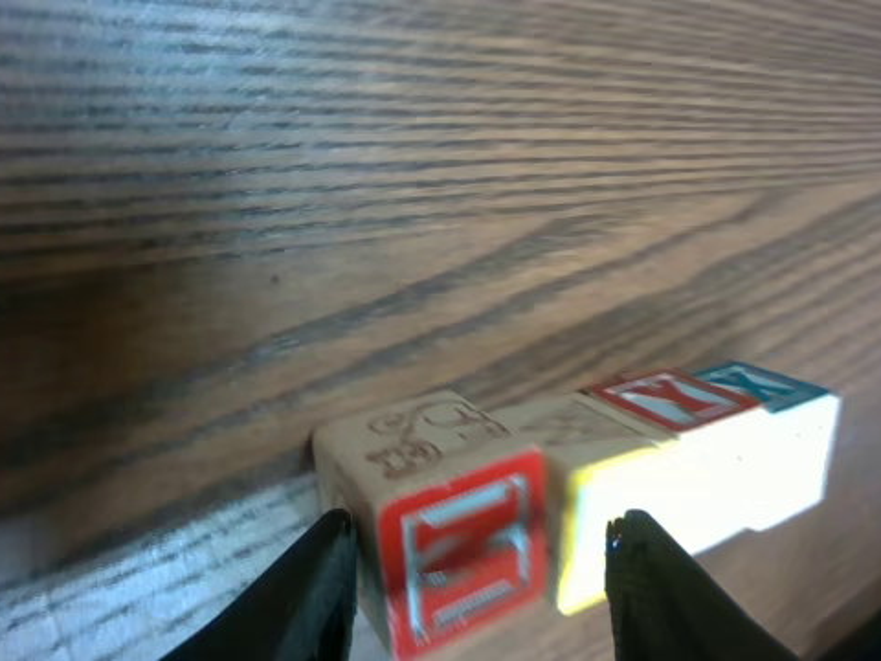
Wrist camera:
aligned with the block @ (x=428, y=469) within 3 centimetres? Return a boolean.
True
